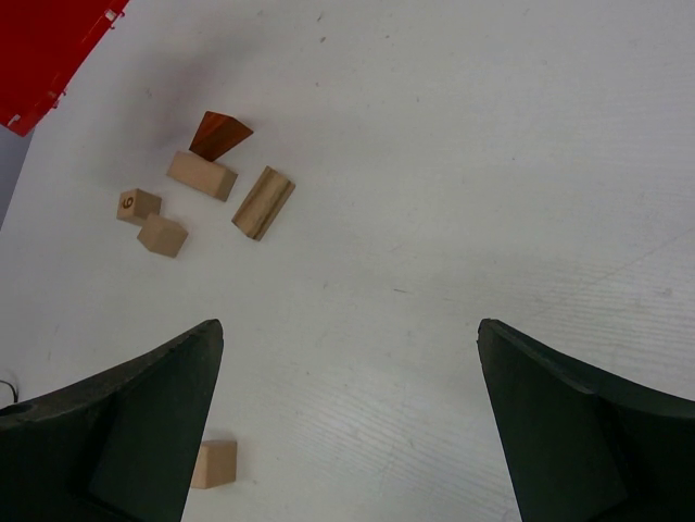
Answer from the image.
Suppose a fan blew on the wedge from the side that faces away from the centre of the picture. Which way would it get pushed, left or right?
[A] right
[B] left
[A]
Sweeping upward from the bottom border of the picture, would the lone cube at (216, 465) be reached after the wedge?
[A] yes
[B] no
[B]
